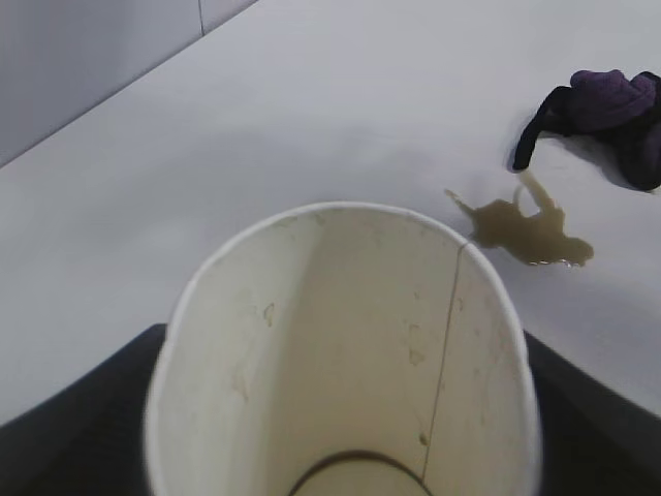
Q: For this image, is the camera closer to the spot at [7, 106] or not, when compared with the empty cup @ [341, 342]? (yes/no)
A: No
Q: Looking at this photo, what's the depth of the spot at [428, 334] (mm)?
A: Maybe 153 mm.
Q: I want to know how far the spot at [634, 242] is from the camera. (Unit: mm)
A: About 304 mm.
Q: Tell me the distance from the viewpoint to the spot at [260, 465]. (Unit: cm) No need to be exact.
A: The depth is 15 cm.
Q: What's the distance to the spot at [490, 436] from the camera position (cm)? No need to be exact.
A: The spot at [490, 436] sits about 12 cm away.
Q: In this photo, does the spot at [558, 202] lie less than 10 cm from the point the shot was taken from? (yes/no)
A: No
